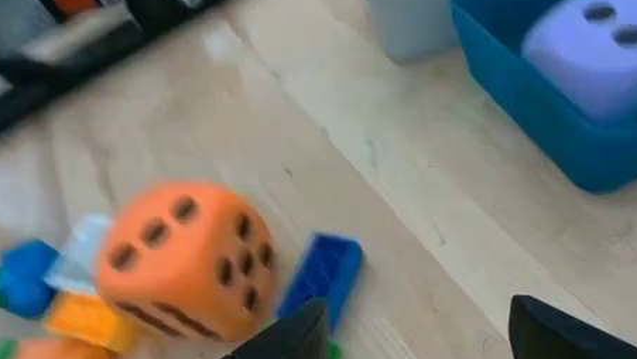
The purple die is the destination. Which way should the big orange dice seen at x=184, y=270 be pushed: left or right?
right
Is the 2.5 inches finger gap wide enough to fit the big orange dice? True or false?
false
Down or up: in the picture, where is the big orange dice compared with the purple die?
down
